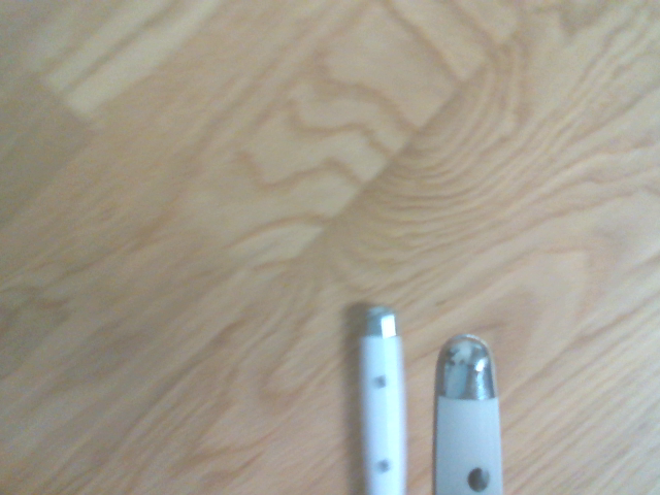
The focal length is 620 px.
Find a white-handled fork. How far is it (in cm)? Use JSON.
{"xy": [382, 413], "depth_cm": 26.1}
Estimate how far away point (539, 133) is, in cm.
28.2
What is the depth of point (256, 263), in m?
0.281
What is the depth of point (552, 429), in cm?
27.0
